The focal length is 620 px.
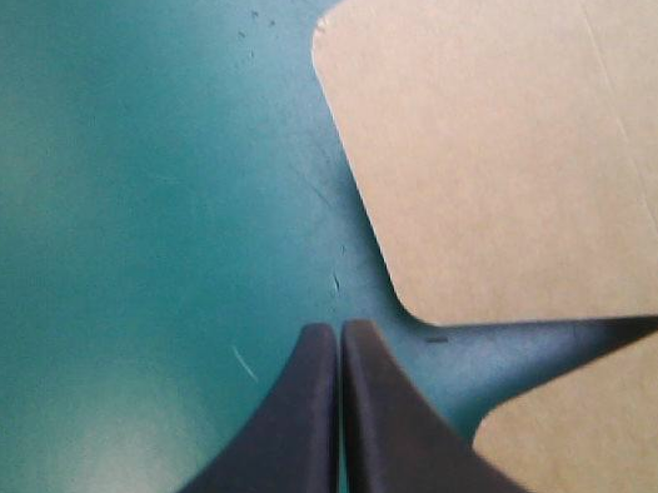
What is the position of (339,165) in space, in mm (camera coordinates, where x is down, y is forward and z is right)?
(-37, 284, 5)

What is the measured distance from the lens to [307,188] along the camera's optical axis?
284mm

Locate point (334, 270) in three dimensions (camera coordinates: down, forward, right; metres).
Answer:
(0.011, 0.278, 0.003)

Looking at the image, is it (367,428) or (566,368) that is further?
(566,368)

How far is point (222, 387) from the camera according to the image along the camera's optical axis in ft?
0.900

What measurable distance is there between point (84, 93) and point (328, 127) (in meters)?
0.121

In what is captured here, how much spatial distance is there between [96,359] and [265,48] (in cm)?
16.4

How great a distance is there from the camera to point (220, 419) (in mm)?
272

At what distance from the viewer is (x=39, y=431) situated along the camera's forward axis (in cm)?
27.9

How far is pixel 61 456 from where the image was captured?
277 millimetres

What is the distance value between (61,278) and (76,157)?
0.058 m

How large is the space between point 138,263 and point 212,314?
0.139 feet

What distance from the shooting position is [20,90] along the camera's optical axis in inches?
11.92

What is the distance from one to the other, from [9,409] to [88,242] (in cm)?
8.0

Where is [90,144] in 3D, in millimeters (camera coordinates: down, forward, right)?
(-49, 296, -114)

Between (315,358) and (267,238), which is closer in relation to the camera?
(315,358)

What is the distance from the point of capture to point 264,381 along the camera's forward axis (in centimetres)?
27.3

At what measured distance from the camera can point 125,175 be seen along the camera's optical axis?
292mm

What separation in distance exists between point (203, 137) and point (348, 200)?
0.250 ft

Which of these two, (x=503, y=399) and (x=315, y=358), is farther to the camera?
(x=503, y=399)

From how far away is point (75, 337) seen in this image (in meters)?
0.283
